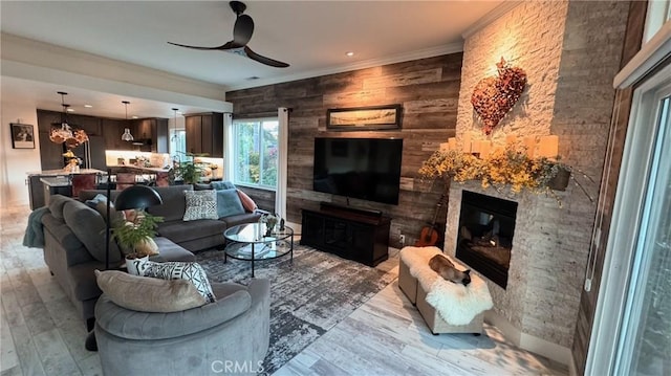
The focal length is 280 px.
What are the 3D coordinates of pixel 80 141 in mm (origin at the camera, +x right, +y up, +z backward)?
(-6093, 1101, -6641)

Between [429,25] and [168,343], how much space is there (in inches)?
140

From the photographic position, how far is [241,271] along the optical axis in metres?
3.47

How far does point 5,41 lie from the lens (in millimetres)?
3650

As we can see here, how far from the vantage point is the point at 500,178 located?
2.22 metres

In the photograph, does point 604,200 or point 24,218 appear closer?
point 604,200

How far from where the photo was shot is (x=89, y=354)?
204 centimetres

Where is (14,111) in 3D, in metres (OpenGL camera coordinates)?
(-7.35, 1.75, -6.37)

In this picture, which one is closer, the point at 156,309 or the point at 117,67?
the point at 156,309

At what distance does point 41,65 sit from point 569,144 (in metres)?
6.36

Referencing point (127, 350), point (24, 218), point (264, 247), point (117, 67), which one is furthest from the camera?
point (24, 218)

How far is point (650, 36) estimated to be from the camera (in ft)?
5.05

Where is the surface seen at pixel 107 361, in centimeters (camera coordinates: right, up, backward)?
(-115, -88, -140)

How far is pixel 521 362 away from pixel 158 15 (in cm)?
468

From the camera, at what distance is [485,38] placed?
2816mm

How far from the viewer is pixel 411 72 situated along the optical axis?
3.85 metres

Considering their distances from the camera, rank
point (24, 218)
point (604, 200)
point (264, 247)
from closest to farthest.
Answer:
point (604, 200) < point (264, 247) < point (24, 218)

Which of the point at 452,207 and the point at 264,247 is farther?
the point at 264,247

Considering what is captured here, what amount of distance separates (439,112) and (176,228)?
3844mm

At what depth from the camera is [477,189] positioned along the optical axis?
2.81m

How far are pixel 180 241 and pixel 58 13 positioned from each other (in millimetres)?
2874

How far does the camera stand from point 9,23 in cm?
332

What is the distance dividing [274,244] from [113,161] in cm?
846
